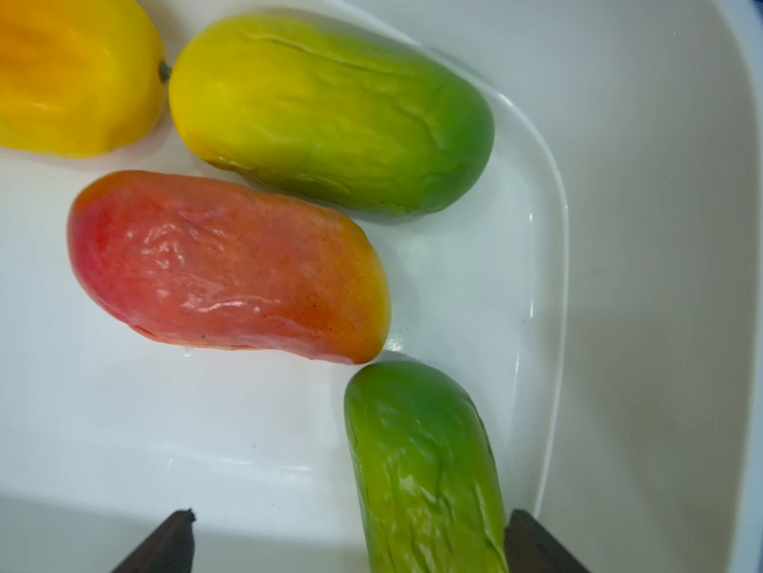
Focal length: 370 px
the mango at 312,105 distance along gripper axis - 8 cm
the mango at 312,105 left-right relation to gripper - Left
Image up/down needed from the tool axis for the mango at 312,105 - Up
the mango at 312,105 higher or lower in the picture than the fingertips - Higher
